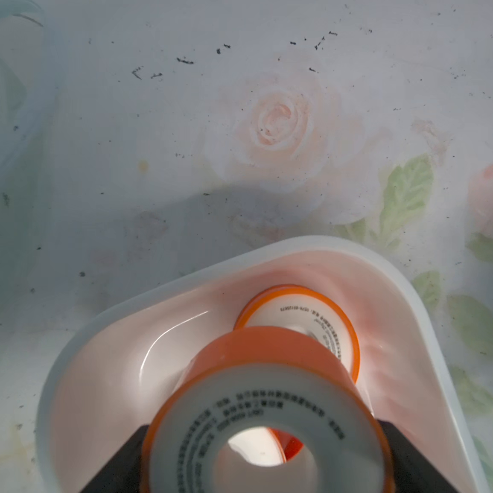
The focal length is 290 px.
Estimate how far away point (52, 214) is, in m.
0.177
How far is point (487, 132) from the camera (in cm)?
19.3
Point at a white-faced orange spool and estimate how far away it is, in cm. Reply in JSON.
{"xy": [263, 377], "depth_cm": 6.7}
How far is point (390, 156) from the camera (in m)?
0.189
